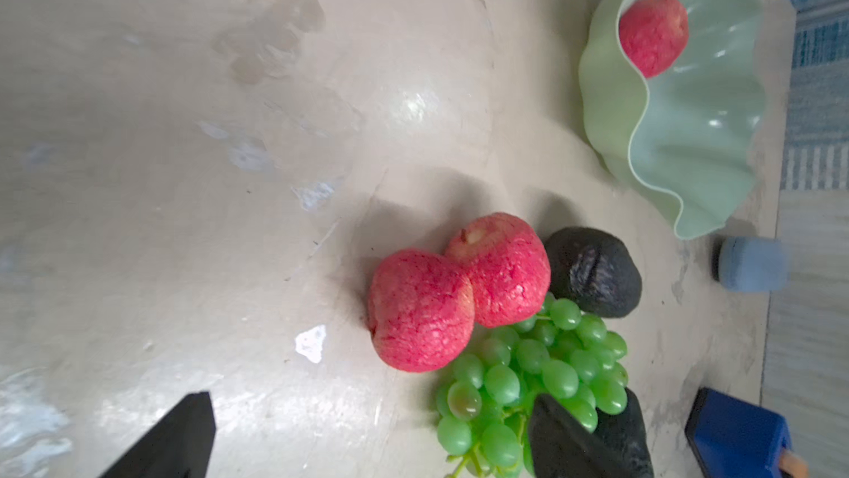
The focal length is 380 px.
Which border of the frame, left or right, lies furthest from the fruit bowl near column 669, row 128?

Left

If the red apple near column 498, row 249 switched sides relative to the gripper, would it end up on the camera's right?

No

If the gripper and the red apple were listed in the camera's left-to-right order, would the red apple come first?

No

